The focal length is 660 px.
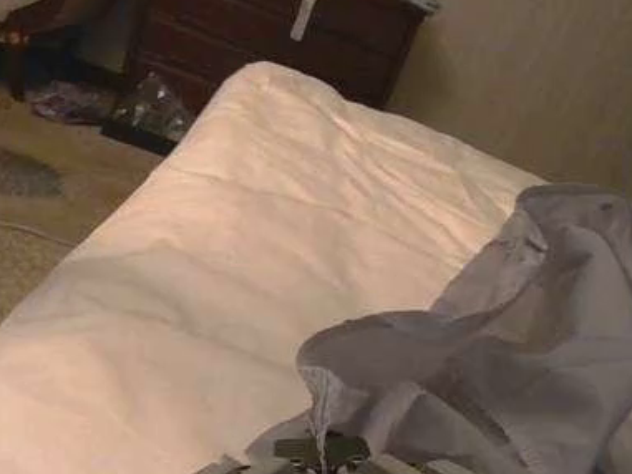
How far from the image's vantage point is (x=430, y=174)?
1120 millimetres

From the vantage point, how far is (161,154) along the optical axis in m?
2.759

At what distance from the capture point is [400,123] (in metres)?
1.517

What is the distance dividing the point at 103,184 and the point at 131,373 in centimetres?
203.2

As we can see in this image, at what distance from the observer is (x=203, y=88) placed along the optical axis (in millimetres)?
2985

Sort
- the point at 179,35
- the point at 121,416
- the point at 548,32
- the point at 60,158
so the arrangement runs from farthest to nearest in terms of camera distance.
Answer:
the point at 548,32, the point at 179,35, the point at 60,158, the point at 121,416

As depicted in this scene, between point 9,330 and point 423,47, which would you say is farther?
point 423,47

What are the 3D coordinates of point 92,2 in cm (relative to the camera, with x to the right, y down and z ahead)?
(-99.9, -104.1, 294.7)

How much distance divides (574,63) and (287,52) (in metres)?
1.550

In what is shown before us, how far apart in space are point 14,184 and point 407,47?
5.829ft

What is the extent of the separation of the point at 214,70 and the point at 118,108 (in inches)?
18.08

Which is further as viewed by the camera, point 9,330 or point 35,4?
point 35,4

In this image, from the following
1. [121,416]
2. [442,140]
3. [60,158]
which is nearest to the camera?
[121,416]

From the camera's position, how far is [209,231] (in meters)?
0.544

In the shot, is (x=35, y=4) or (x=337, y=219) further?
(x=35, y=4)

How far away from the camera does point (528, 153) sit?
3.659 metres

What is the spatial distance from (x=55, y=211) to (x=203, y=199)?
4.848ft

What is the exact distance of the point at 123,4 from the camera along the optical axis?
330.0 cm

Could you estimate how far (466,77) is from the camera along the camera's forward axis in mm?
3514

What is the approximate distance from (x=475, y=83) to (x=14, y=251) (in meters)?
2.613

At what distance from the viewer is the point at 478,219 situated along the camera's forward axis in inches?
37.14

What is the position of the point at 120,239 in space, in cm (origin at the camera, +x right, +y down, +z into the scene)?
(-15.3, 0.2, 50.5)

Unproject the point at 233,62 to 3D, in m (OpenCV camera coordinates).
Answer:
(-0.371, -0.769, 2.948)
